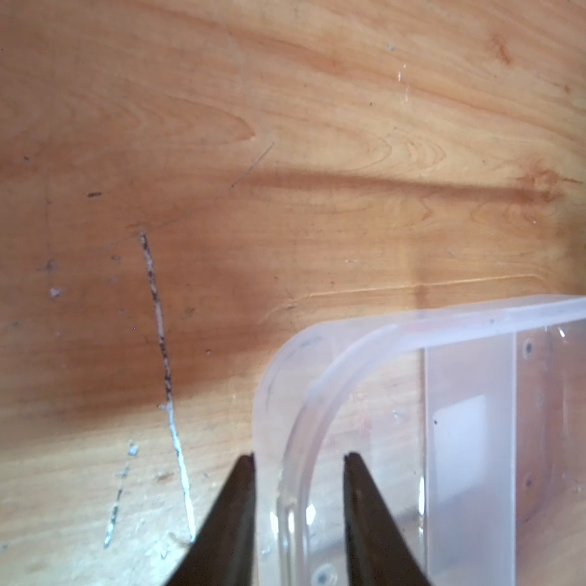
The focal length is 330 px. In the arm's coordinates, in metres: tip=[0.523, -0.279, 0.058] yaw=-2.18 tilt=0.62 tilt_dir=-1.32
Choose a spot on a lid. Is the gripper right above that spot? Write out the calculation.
Lid: at (494, 433)
Spot straight below the gripper: (259, 425)
Error right in the image ≈ 0.129 m
Error up in the image ≈ -0.024 m
Image right, in the arm's axes = (cos(yaw), sin(yaw)) = (cos(-2.18), sin(-2.18)) = (-0.572, -0.820)
Image up, in the arm's axes = (-sin(yaw), cos(yaw)) = (0.820, -0.572)
Move = error right × image right + error up × image up = 0.129 × (-0.572, -0.820) + (-0.024) × (0.820, -0.572) = (-0.093, -0.092) m
Goal = tip + move = (0.523, -0.279) + (-0.093, -0.092) = (0.430, -0.371) m
Distance to move = √((-0.093)² + (-0.092)²) = 0.131 m
Lined up (within 0.02 m)? 0.131 ≥ 0.02, so no
